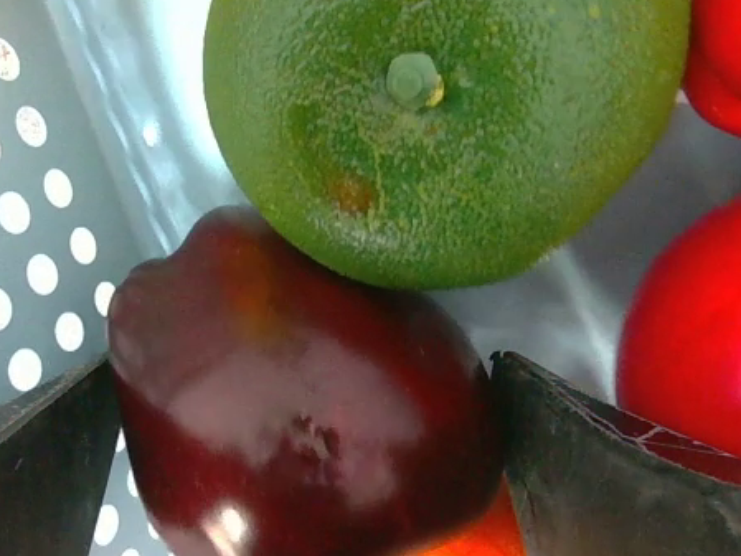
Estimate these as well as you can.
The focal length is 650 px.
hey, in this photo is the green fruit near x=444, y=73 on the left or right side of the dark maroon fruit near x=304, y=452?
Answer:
Right
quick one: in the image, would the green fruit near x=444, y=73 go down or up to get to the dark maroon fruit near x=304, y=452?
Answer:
Down
